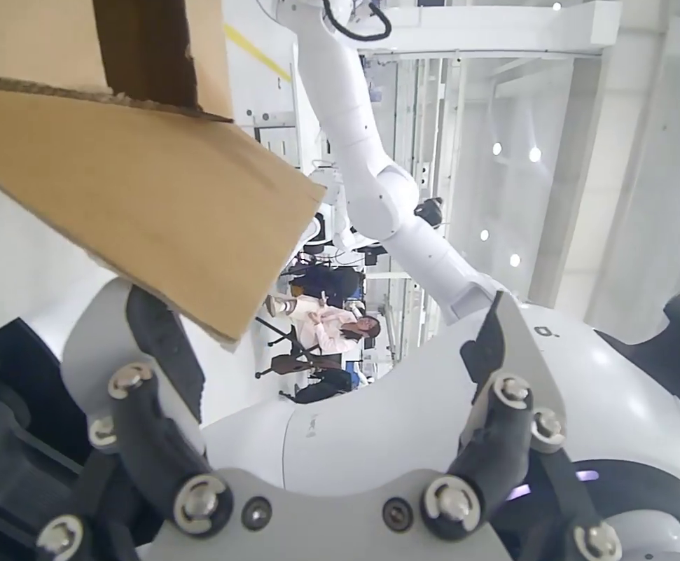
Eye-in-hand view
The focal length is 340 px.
What's the range from the camera to pixel (339,463), in mm? No need to be exact.
395
Estimate the camera's range to pixel (20,57). Use mm. No need to be exact.
112
Give an estimate of the distance between pixel (339,463) and pixel (20,57). Use mm. No need to be exact.
431
Can you tell me which is farther away, pixel (301,416) or pixel (35,94)?
pixel (301,416)
